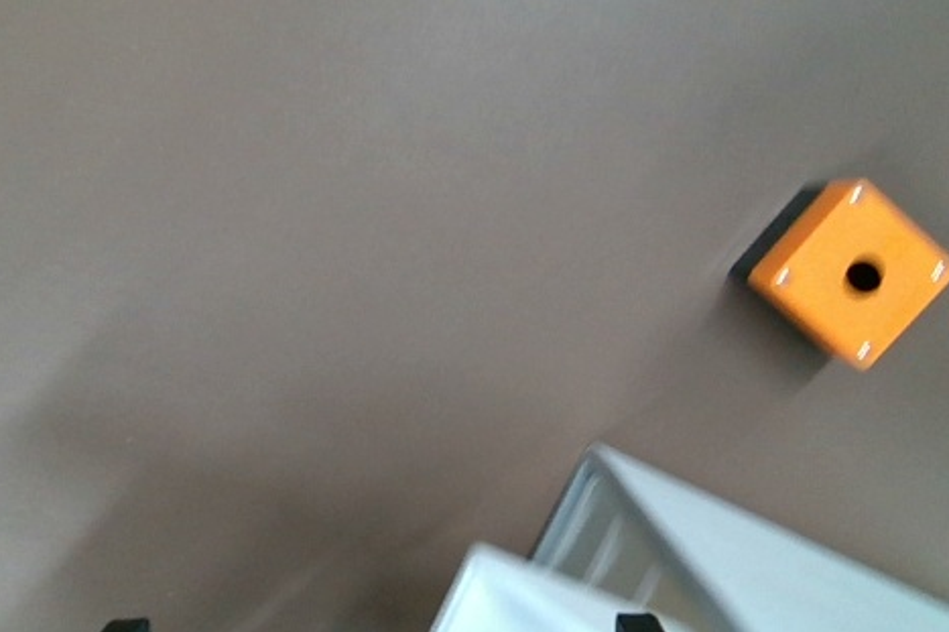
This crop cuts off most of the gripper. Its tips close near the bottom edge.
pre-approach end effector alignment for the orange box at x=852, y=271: right 9.8 inches, up 2.7 inches
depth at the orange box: 17.4 inches
